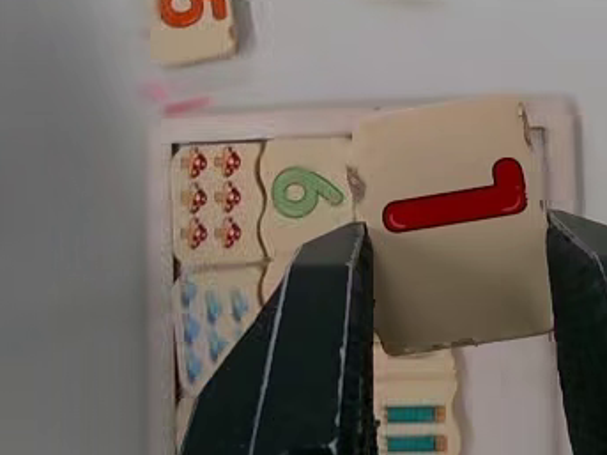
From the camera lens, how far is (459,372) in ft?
0.642

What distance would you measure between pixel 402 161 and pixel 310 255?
20mm

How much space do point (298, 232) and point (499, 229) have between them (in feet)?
0.374

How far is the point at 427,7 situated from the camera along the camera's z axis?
198 mm

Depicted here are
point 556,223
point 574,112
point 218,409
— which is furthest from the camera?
point 574,112

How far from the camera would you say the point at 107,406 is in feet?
0.723

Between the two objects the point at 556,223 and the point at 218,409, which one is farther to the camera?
the point at 556,223

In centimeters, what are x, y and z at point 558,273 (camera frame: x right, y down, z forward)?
(3.4, 0.6, 8.9)

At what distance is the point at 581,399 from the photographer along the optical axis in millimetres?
81

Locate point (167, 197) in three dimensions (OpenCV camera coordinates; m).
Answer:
(-0.040, -0.009, 0.214)

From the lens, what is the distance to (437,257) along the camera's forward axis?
0.312ft

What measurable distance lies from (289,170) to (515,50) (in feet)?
0.247

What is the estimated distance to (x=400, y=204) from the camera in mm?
96

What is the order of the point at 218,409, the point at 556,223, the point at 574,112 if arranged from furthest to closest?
the point at 574,112, the point at 556,223, the point at 218,409

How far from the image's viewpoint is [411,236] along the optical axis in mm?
95

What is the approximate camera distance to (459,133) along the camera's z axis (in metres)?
0.096

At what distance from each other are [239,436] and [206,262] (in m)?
0.149

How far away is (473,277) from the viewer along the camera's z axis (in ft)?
0.311

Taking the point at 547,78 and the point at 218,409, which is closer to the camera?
the point at 218,409

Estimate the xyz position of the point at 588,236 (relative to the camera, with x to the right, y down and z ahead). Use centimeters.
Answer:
(3.7, 0.1, 8.5)

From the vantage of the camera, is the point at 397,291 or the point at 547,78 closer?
the point at 397,291

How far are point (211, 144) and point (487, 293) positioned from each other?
131 millimetres

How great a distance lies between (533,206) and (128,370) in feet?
0.520
